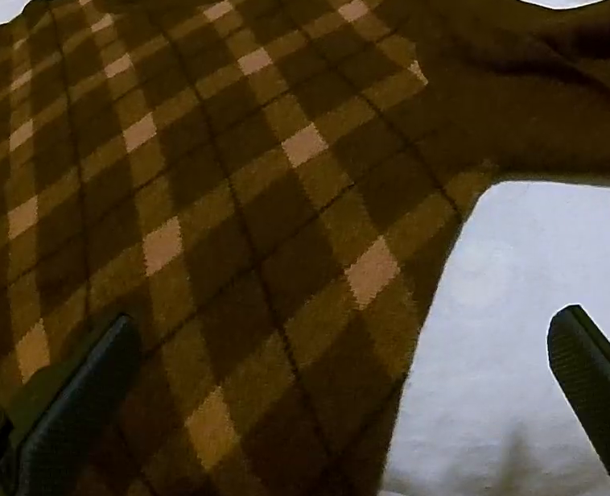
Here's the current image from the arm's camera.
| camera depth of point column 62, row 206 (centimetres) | 20.0 |
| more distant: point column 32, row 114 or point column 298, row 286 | point column 32, row 114 |
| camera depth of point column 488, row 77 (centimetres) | 20.0 |
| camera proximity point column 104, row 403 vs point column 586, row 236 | point column 104, row 403 |
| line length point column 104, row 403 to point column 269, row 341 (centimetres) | 6.3 |
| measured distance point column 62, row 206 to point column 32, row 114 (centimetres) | 9.1 |
